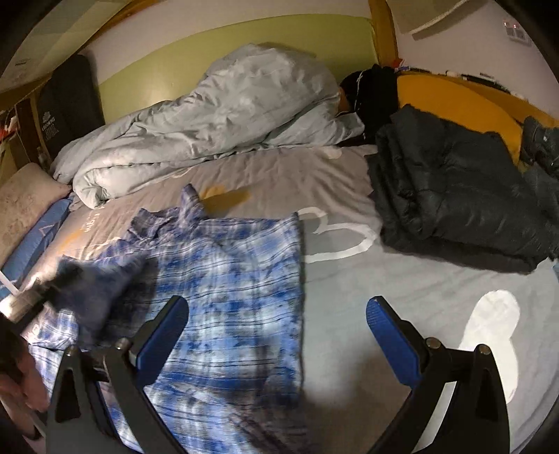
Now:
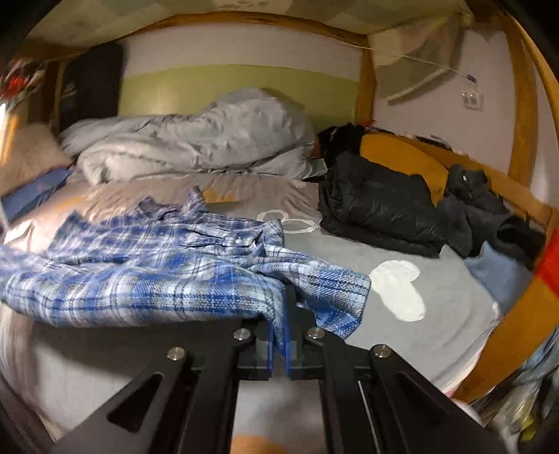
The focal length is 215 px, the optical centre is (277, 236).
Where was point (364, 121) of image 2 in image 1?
[390, 60]
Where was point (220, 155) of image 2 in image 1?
[221, 136]
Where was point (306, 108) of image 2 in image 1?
[319, 55]
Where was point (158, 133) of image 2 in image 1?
[146, 129]
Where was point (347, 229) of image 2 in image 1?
[425, 246]
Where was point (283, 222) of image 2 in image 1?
[320, 233]
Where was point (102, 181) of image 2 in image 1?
[100, 201]
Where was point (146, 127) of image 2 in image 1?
[132, 127]
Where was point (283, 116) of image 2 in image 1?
[291, 68]
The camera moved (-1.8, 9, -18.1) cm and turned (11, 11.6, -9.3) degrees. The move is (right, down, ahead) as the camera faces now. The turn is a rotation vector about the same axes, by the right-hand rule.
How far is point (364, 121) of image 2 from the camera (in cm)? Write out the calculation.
In image 1: (390, 60)
Lens distortion: too large to triangulate
Estimated depth ≈ 112.8 cm
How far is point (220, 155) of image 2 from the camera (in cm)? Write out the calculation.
In image 1: (221, 136)
Lens distortion: too large to triangulate
Estimated depth ≈ 73.7 cm
